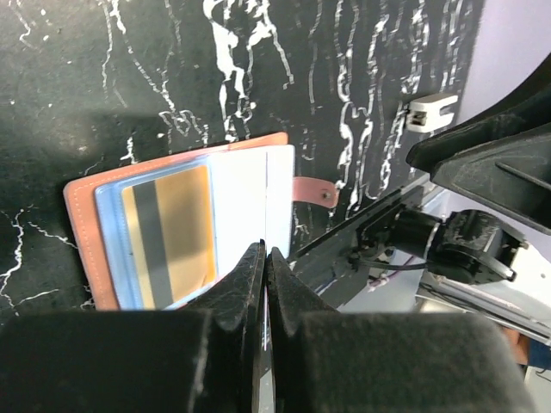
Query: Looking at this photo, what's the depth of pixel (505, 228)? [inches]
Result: 15.8 in
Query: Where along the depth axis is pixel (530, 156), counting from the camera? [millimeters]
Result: 188 mm
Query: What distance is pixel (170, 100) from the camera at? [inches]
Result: 7.3 in
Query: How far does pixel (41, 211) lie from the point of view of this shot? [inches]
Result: 6.1 in
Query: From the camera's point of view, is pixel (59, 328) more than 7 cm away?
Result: no
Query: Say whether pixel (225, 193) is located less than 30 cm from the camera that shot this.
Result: yes
